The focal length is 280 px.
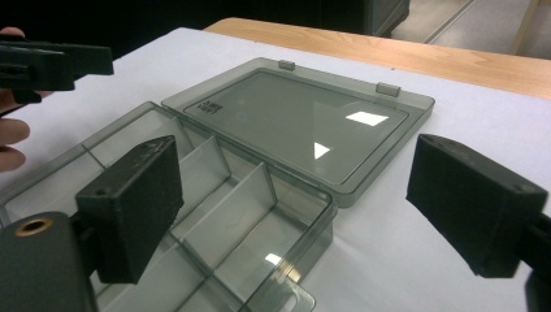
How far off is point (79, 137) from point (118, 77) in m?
0.133

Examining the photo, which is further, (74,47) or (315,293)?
(74,47)

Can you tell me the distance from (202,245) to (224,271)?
2.7cm

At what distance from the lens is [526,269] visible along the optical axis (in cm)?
13.9

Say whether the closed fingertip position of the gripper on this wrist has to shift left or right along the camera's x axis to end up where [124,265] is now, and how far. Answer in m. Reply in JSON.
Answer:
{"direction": "left", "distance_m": 0.045}

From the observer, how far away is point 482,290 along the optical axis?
0.447 feet

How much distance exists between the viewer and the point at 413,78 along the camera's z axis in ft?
0.879

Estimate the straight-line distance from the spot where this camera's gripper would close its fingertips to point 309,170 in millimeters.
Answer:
97

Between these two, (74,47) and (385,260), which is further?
(74,47)

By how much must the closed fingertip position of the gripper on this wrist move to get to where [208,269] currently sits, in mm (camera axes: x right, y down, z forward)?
(-46, 57, 45)

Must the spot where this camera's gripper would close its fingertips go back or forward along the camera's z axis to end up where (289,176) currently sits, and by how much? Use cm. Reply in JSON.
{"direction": "forward", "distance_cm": 4.6}

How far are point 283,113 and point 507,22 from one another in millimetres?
2046

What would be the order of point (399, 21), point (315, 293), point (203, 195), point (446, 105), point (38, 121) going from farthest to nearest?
point (399, 21) → point (38, 121) → point (446, 105) → point (203, 195) → point (315, 293)

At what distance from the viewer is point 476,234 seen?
0.228ft

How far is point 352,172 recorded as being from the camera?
0.658ft

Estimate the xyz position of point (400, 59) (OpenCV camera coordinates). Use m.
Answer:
(0.150, -0.115, 0.336)

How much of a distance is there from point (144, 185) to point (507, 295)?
6.55 inches

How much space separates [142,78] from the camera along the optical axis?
0.388m

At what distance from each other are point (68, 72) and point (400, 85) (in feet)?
0.867

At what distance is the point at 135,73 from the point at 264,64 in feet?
0.657

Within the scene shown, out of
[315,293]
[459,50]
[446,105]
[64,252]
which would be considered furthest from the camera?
[459,50]

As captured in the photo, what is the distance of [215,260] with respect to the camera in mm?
165

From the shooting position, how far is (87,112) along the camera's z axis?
35.0 cm

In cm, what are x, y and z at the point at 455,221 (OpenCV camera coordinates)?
(4.9, 1.8, 7.6)

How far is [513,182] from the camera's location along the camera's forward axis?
63mm

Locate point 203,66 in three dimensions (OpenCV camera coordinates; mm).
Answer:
(-95, -118, 374)

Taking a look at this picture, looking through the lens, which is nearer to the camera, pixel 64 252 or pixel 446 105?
pixel 64 252
